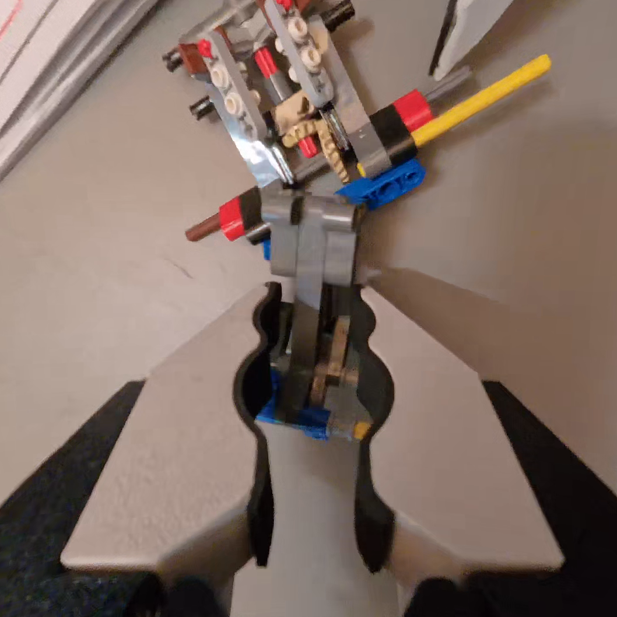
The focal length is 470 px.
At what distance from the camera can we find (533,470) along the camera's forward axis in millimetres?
75

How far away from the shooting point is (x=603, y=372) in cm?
16.7

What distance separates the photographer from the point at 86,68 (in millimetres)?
159

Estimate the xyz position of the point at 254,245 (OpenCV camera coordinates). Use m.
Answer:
(-0.019, -0.021, 0.169)

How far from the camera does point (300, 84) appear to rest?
15.1 cm

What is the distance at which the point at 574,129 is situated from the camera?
0.516 ft

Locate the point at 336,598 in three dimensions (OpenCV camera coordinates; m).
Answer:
(0.012, 0.121, 0.186)

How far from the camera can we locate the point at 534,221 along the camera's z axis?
0.162 meters

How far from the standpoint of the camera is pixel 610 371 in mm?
166

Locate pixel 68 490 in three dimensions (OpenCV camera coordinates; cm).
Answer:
(-3.7, 2.9, 7.2)

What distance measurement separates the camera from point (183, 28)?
16.1 centimetres

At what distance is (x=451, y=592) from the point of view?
0.186 ft
